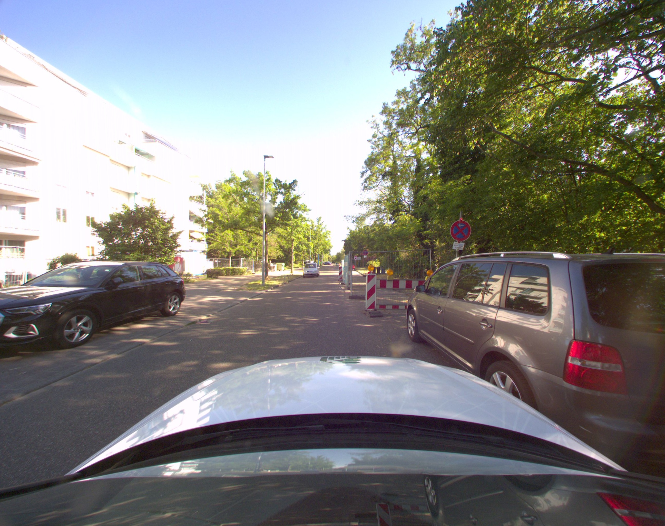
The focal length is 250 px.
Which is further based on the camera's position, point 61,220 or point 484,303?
point 61,220

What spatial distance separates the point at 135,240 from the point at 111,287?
11403mm

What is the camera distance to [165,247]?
1541cm

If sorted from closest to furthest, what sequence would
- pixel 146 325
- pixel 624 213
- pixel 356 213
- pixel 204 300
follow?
pixel 146 325 → pixel 624 213 → pixel 204 300 → pixel 356 213

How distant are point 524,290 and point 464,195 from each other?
22.5ft

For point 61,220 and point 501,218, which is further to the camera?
point 61,220

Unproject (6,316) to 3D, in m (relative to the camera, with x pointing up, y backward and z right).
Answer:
(-0.88, -4.04, -5.36)

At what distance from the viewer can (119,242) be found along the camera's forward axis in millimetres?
16333

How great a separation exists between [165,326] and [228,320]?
1.47 m

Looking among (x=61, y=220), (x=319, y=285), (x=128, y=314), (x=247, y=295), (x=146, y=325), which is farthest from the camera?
(x=61, y=220)

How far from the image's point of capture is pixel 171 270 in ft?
24.8

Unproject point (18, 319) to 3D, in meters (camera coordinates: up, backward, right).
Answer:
(-0.94, -4.10, -5.25)

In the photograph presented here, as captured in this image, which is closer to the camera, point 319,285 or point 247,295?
point 247,295

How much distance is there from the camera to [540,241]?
6.79 m

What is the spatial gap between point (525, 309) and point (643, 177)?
669cm

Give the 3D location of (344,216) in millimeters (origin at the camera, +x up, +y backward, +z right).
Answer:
(4439, -25093, 733)

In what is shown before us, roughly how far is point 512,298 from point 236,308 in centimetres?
834

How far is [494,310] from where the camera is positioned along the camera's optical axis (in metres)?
2.46

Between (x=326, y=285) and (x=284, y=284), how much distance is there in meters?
4.03

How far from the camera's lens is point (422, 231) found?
51.7 ft

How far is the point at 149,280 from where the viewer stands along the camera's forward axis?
21.3 ft

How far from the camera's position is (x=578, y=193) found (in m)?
6.94

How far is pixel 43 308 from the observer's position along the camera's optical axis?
4.28 metres
